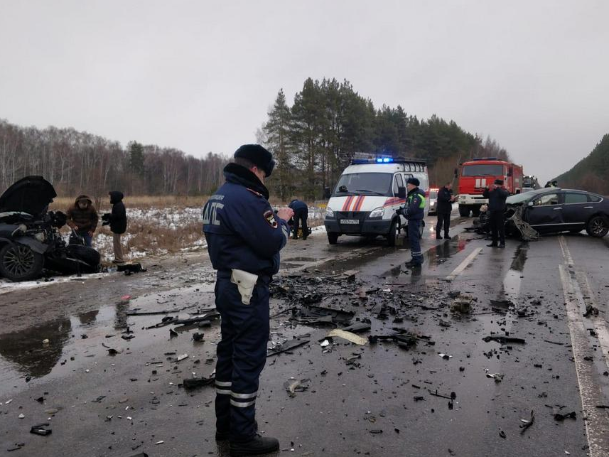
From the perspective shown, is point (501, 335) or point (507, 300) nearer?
point (501, 335)

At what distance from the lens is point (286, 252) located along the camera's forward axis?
12.7 meters

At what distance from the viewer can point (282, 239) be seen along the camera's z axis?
313cm

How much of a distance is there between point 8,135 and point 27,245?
230 feet

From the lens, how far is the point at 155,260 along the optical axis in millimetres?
11692

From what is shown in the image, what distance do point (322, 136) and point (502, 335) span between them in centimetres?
4107

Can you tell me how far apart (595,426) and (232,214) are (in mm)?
2989

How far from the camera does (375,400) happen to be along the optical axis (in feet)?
12.0

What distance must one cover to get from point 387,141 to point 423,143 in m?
16.9

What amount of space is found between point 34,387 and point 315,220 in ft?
67.1

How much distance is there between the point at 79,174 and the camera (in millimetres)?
70698

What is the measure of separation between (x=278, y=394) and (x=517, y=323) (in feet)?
11.2

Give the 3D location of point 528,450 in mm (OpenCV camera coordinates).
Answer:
(1462, 1451, 2938)

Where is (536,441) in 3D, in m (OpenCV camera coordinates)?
(1.57, 1.44, 3.04)

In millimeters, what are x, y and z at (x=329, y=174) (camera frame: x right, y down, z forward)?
(2572, -5592, 45781)

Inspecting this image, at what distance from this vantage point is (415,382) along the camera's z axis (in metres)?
3.97

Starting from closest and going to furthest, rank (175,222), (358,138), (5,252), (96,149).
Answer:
(5,252), (175,222), (358,138), (96,149)

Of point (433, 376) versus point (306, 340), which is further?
point (306, 340)

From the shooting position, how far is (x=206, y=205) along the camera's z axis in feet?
10.4

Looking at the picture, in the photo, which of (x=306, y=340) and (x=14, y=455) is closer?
(x=14, y=455)

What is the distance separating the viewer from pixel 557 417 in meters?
3.34

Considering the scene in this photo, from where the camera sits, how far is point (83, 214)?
34.3 ft

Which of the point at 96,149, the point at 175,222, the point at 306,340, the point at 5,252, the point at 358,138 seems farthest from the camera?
the point at 96,149
